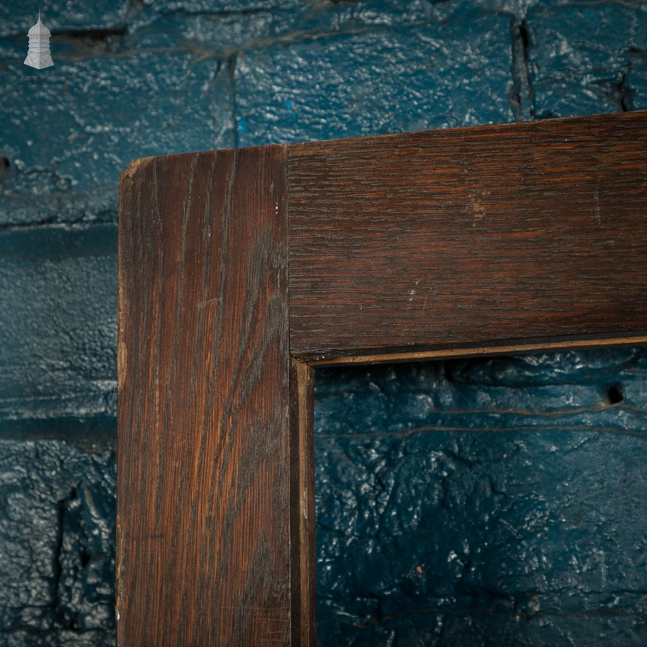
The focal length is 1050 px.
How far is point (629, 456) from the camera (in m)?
0.549
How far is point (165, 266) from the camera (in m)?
0.460
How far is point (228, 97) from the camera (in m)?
0.638
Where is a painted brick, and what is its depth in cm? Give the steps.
Pixel: (376, 81)
Edge pixels: (236, 101), (510, 64)
Span in the image = √((510 - 236)² + (101 - 64)²) = 276 px
Actual span ≈ 16.5 cm
Depth = focal length × actual span / span in the image = 1050 × 16.5 / 276 = 62.8 cm
